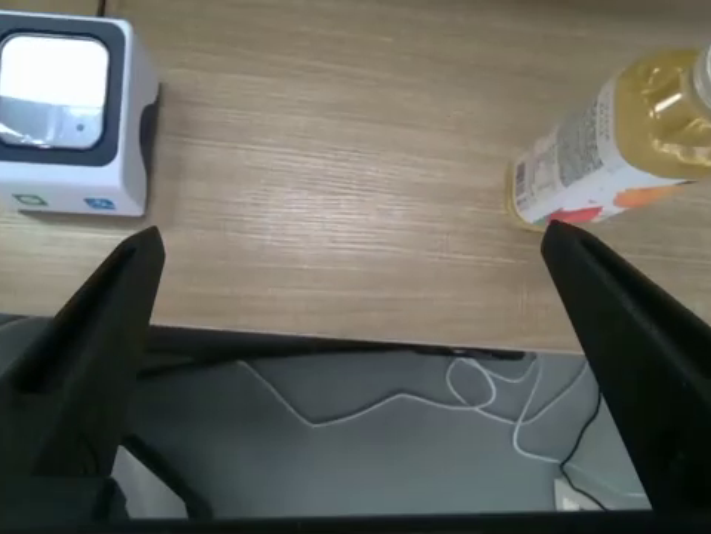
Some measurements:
The scene depth at the spot at pixel (92, 214) is 32.3 cm.
Relative to the camera, the spot at pixel (296, 211) sits at a depth of 34.8 cm.
The actual distance between the spot at pixel (351, 257) and the spot at pixel (62, 153) is close to 19.6 cm.
The distance between the lens and the spot at pixel (351, 257) is 34.9 cm.
In terms of distance to the camera, between the spot at pixel (160, 352) and the spot at pixel (240, 264) the larger belongs to the spot at pixel (160, 352).
Looking at the spot at pixel (139, 257) and the spot at pixel (62, 153), what sits nearer the lens is the spot at pixel (139, 257).
